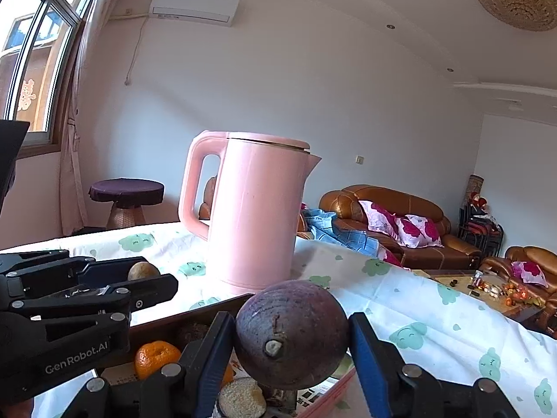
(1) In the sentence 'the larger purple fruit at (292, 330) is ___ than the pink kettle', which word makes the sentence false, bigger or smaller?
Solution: bigger
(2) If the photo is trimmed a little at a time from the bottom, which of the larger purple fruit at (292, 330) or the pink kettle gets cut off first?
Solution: the larger purple fruit
